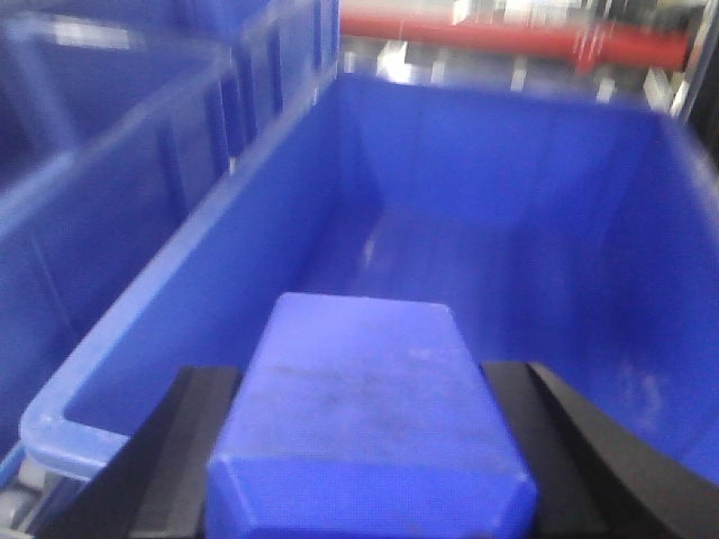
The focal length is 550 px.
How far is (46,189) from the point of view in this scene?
37.9cm

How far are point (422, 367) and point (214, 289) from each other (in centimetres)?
30.6

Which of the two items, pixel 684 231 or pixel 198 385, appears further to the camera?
pixel 684 231

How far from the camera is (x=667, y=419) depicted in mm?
376

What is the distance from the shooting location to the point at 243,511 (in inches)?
2.46

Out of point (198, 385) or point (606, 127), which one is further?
point (606, 127)

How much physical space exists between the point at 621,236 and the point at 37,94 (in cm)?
71.7

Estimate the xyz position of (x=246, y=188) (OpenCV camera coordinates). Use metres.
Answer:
(-0.082, -0.045, 0.405)

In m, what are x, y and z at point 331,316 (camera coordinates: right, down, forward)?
(-0.005, 0.013, 0.106)

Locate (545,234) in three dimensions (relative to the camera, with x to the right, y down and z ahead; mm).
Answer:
(210, -18, 630)

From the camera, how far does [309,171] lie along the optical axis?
544 millimetres

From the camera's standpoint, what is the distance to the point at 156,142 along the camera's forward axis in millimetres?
488

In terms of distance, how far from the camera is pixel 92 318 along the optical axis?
1.502 ft

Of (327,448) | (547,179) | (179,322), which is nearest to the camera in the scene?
(327,448)

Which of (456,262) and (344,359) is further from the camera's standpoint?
(456,262)

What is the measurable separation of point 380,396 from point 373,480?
0.017 meters

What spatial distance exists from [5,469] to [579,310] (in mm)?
490

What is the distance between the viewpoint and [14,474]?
0.391 meters

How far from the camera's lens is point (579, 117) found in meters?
0.551

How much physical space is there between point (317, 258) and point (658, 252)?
0.318 m

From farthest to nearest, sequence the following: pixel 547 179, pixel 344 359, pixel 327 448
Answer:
pixel 547 179 > pixel 344 359 > pixel 327 448

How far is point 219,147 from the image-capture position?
610mm
